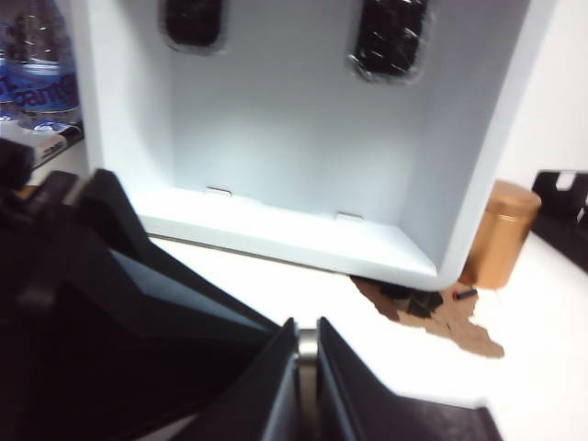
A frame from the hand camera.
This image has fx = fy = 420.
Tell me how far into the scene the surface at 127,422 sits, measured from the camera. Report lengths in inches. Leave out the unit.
3.9
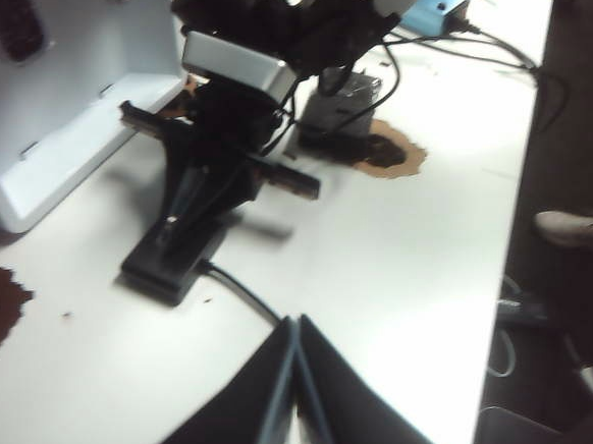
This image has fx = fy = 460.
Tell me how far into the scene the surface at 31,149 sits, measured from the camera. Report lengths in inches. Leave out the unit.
16.0
